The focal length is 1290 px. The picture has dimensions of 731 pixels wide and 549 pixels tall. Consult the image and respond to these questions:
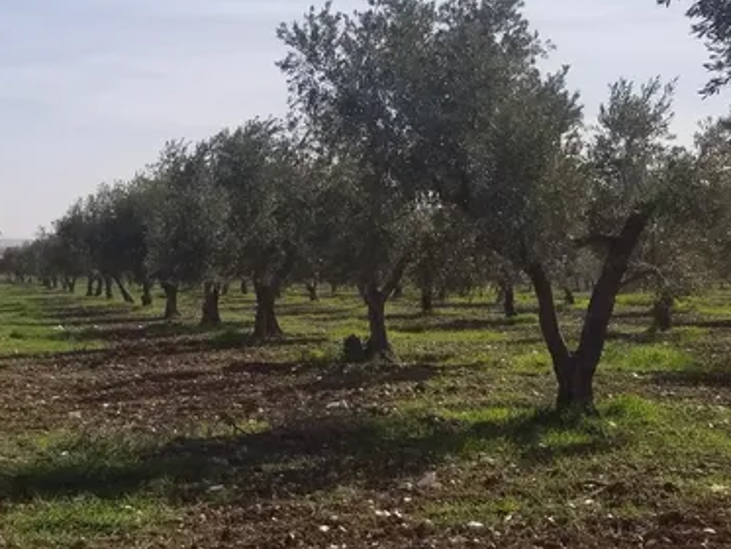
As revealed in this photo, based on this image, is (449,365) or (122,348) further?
(122,348)

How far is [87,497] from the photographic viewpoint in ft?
56.1

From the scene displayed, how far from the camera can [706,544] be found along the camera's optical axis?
44.9 ft

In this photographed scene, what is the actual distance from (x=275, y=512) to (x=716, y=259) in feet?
57.0

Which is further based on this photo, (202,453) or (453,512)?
(202,453)

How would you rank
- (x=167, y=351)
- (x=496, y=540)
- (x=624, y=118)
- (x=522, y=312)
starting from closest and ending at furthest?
(x=496, y=540)
(x=624, y=118)
(x=167, y=351)
(x=522, y=312)

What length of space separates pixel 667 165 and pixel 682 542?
36.1 ft

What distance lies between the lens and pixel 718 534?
14118mm

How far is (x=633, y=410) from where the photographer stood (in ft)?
75.9

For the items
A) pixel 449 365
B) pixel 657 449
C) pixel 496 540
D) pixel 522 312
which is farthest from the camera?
pixel 522 312

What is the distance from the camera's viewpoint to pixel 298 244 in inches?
1812

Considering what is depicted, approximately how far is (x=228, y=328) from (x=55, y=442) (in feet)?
117

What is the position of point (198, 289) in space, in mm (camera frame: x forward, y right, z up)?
(70614, -9127, -796)

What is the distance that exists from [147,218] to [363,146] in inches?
2176

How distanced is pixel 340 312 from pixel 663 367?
43747mm

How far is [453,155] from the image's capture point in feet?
73.9

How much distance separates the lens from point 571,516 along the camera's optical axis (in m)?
15.1

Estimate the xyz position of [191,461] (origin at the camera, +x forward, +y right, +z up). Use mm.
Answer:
(19758, -2655, -2840)

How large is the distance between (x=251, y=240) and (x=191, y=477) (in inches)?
1256

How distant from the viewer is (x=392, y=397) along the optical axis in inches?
1100

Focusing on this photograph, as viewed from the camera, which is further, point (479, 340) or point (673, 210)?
point (479, 340)

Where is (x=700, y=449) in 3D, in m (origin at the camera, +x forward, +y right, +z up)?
(19.77, 5.07, -2.65)

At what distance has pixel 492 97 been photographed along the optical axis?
22.5m
